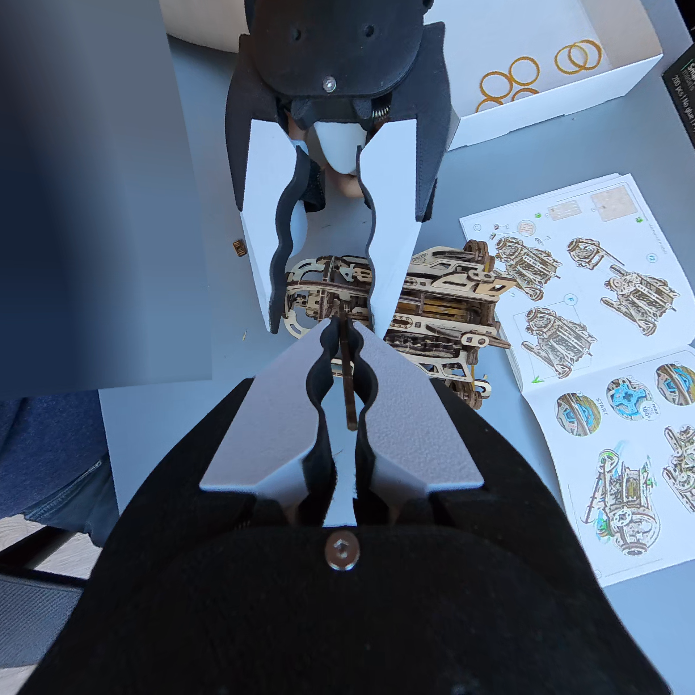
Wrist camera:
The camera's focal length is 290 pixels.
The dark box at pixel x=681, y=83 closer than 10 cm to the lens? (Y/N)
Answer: N
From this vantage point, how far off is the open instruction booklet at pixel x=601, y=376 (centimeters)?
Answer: I'd estimate 23.1 cm.
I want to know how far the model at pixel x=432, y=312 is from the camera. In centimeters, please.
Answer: Roughly 17.4 cm from the viewpoint.
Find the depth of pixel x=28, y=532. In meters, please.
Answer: That's 0.836 m.
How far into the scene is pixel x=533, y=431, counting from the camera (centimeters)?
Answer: I'd estimate 23.0 cm.
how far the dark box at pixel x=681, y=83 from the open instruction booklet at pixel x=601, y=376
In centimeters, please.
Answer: ~26.2 cm
